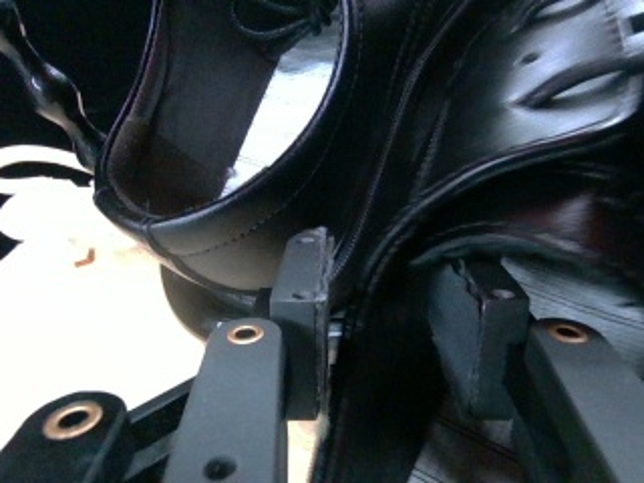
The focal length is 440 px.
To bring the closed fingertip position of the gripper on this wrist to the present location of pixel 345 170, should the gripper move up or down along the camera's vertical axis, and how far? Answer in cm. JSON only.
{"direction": "up", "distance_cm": 2.8}

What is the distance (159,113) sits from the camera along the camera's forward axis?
15.8 cm

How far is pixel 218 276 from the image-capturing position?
0.14m

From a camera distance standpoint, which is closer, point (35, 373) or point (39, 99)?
point (39, 99)

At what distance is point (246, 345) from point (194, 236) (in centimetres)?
5.8

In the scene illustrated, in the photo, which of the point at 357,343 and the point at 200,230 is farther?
the point at 200,230

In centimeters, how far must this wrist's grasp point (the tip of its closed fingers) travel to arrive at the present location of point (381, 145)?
4.3

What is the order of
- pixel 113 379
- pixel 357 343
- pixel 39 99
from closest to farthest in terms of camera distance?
pixel 357 343 → pixel 39 99 → pixel 113 379

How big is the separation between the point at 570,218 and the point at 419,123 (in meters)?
0.07

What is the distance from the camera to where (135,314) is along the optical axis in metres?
0.34

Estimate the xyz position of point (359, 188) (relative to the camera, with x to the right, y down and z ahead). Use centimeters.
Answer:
(1.2, -1.7, 13.7)

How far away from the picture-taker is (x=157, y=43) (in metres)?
0.15

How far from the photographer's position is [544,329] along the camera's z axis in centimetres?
7.0

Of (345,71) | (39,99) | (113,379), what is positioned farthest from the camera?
(113,379)

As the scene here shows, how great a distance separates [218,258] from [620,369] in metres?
0.10

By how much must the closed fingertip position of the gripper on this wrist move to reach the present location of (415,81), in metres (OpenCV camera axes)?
(0.013, -0.054, 0.017)

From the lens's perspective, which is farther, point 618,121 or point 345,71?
point 345,71

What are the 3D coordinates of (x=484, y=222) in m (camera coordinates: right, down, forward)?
(0.031, -0.004, 0.081)

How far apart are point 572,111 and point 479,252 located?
3.0 centimetres

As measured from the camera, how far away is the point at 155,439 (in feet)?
0.21

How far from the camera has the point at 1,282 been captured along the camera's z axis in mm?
392

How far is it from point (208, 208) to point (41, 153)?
280 mm

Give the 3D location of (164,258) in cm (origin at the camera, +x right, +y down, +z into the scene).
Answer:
(-4.4, 0.5, 12.5)

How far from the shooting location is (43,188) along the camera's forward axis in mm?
330

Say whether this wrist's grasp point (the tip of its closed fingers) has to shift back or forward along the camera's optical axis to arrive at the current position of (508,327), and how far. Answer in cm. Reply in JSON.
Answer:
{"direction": "back", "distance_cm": 4.0}

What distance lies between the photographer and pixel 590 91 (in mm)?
76
